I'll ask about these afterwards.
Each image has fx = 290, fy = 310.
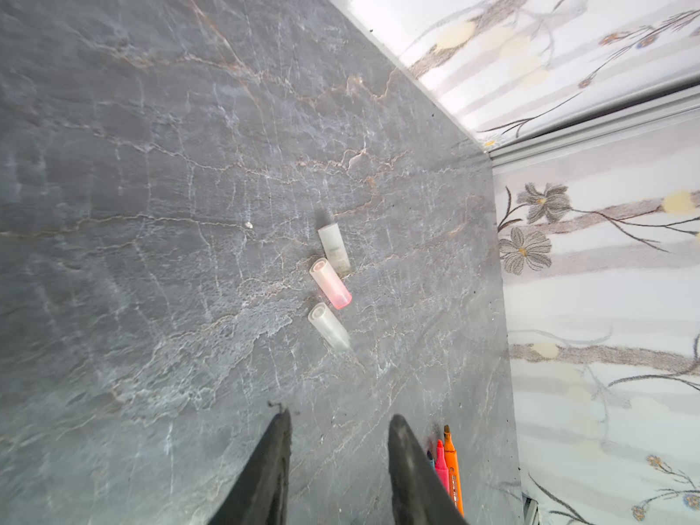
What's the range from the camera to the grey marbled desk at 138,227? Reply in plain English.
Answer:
Estimated at 12.9 centimeters.
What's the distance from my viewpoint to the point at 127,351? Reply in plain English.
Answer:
Estimated at 12.3 centimeters.
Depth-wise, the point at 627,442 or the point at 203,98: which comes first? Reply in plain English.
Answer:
the point at 203,98
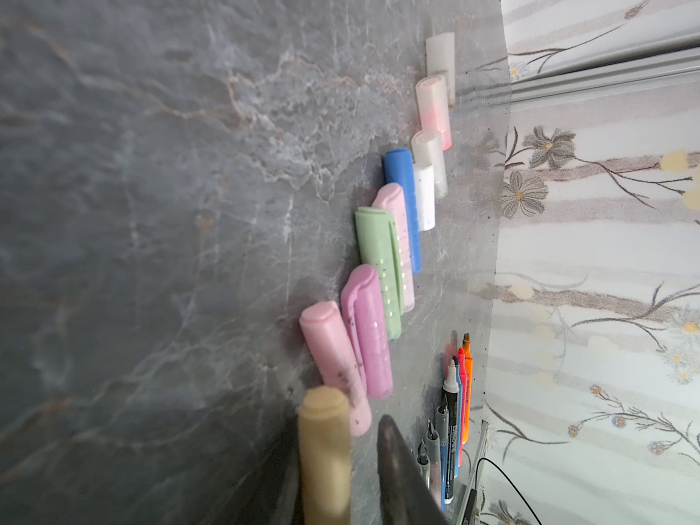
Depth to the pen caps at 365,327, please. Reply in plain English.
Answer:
11.5 centimeters from the camera.
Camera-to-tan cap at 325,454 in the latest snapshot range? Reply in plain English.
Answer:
Its depth is about 7.1 centimeters.
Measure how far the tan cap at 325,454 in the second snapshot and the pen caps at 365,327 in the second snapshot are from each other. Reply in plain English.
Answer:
The distance is about 4.9 centimeters.
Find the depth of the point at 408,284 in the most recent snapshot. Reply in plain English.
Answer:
I'd say 14.3 centimeters.
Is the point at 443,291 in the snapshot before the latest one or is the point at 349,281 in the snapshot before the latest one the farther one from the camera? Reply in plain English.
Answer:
I think the point at 443,291 in the snapshot before the latest one.
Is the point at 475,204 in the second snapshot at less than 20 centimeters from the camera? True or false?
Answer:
false
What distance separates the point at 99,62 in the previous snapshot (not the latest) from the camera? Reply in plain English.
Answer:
That's 12.2 centimeters.
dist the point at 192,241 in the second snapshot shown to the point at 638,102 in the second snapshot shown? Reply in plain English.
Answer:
Roughly 82.4 centimeters.
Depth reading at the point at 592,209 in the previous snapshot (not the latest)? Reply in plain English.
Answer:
Its depth is about 60.4 centimeters.
